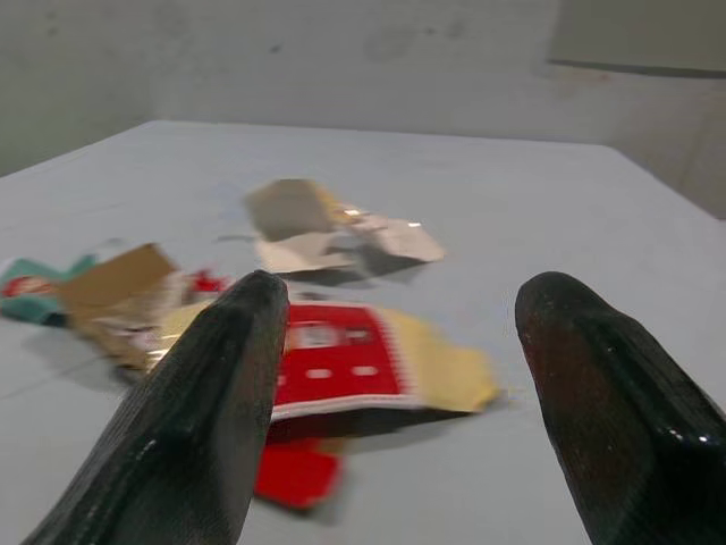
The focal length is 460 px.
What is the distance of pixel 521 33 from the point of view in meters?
0.820

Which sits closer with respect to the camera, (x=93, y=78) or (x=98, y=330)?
(x=98, y=330)

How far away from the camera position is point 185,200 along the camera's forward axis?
454 millimetres

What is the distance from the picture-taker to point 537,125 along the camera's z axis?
2.833 feet

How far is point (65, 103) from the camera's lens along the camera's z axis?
2.878ft

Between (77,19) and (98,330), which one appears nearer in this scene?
(98,330)

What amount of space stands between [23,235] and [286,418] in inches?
12.08

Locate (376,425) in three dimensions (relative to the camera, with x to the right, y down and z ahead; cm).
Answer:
(0.6, 7.5, 21.7)

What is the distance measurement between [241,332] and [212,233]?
338 mm

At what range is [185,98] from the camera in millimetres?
871

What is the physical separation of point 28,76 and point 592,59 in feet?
3.427

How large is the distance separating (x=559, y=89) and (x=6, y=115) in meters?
1.059

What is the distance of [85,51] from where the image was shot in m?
0.843

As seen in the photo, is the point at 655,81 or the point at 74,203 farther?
the point at 655,81

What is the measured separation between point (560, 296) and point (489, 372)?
16.8 centimetres

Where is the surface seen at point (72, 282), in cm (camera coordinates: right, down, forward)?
(-15.4, 0.8, 24.1)

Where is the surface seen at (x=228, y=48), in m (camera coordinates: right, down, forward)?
(-0.249, -0.403, 0.841)

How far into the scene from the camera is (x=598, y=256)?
39.7 cm

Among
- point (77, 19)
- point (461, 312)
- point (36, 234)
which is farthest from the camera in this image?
point (77, 19)

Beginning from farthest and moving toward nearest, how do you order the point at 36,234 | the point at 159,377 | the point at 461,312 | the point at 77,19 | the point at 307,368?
the point at 77,19 → the point at 36,234 → the point at 461,312 → the point at 307,368 → the point at 159,377

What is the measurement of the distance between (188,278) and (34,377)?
94mm

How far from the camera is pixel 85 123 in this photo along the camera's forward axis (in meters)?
0.891

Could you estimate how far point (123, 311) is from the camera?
0.245m
